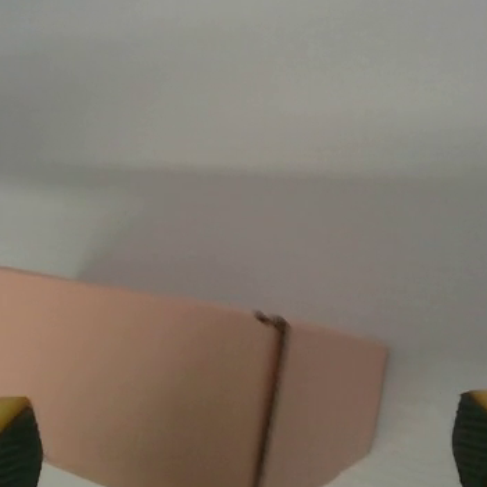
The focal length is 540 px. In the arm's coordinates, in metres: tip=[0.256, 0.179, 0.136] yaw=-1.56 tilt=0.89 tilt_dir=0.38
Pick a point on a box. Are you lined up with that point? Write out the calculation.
Box: at (211, 414)
Where the gripper would land if lowered vertically: (329, 420)
Error right in the picture ≈ -0.015 m
Error up in the picture ≈ 0.001 m
Picture right, in the arm's axes = (cos(yaw), sin(yaw)) = (cos(-1.56), sin(-1.56)) = (0.011, -1.000)
Picture up, in the arm's axes = (-sin(yaw), cos(yaw)) = (1.000, 0.011)
Move = error right × picture right + error up × picture up = -0.015 × (0.011, -1.000) + 0.001 × (1.000, 0.011) = (0.001, 0.015) m
New position = tip + move = (0.256, 0.179) + (0.001, 0.015) = (0.257, 0.194) m
Length of the move = √(0.001² + 0.015²) = 0.015 m
Lined up (within 0.02 m)? 0.015 < 0.02, so yes
